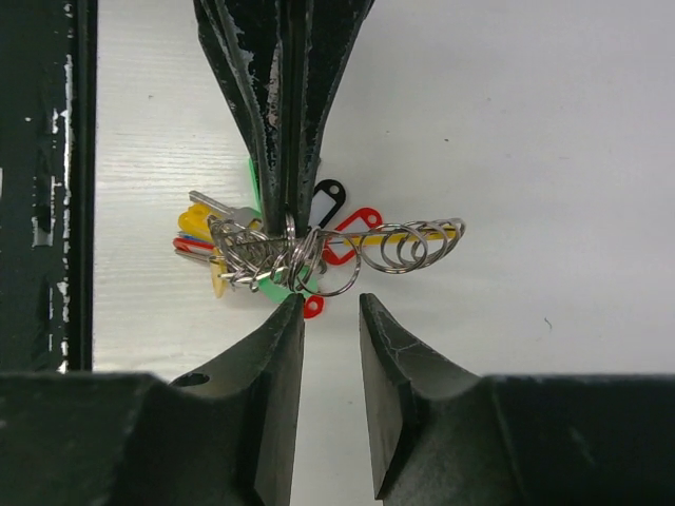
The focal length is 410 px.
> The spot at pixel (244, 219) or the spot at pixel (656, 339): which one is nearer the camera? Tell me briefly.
The spot at pixel (244, 219), I think.
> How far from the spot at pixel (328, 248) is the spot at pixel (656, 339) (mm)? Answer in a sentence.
That's roughly 255 mm.
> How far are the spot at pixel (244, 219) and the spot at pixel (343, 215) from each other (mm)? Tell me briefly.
Best guess: 65 mm.
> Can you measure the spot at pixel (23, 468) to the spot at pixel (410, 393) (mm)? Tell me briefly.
approx 48 mm
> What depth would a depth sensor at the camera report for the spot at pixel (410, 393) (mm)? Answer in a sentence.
The depth is 63 mm.
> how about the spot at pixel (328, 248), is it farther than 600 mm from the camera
no
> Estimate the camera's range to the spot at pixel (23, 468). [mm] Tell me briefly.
Roughly 29 mm.
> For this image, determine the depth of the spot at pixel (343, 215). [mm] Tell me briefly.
About 277 mm.
